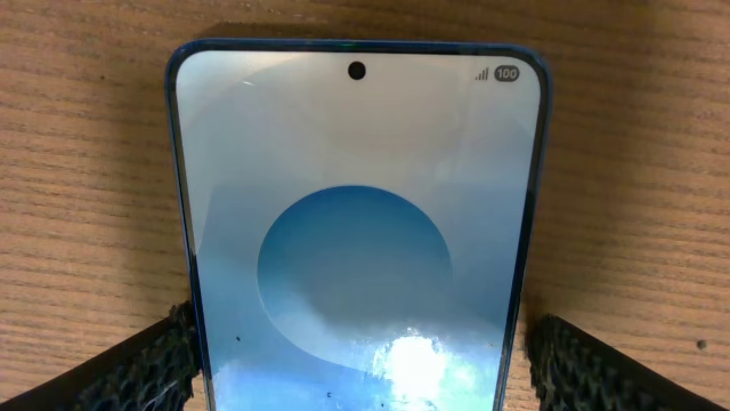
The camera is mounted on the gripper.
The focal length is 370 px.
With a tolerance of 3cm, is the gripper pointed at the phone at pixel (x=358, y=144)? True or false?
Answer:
false
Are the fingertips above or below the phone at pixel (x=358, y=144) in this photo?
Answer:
below
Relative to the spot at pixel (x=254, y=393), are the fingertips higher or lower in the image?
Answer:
higher
